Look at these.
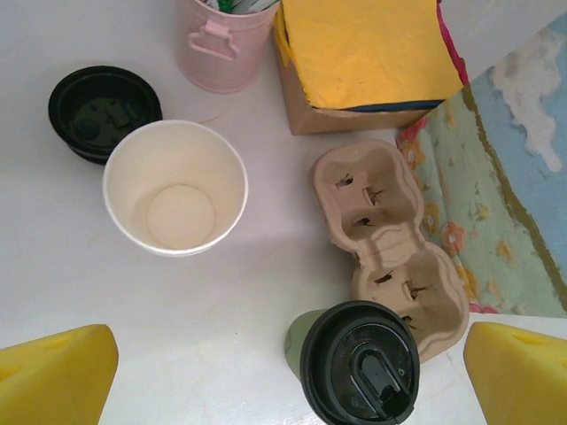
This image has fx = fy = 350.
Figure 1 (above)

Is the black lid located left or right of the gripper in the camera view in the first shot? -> Left
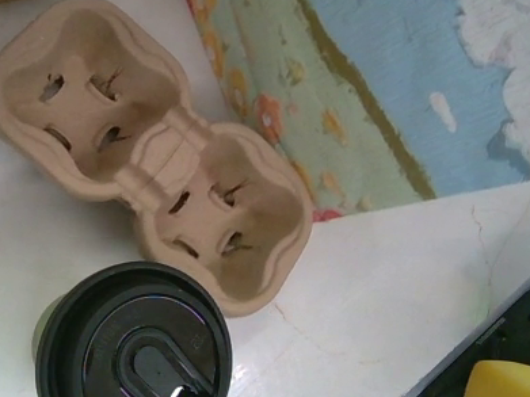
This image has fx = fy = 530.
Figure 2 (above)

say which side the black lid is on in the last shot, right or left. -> Left
